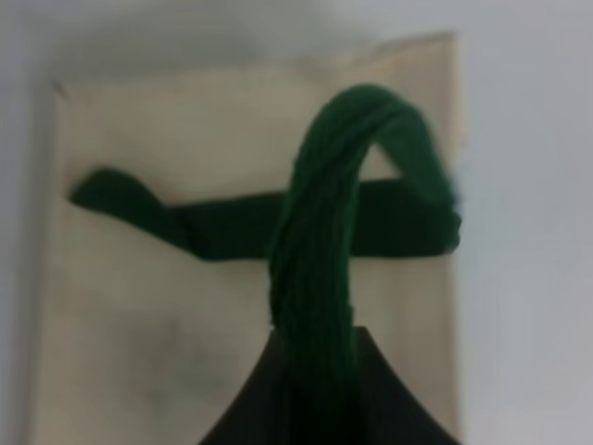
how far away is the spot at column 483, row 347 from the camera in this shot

about 33.0 cm

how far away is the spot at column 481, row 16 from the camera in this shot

about 36.4 cm

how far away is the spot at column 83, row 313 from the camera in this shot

about 32.9 cm

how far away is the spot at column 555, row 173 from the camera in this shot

about 34.7 cm

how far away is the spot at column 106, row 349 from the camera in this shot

about 32.7 cm

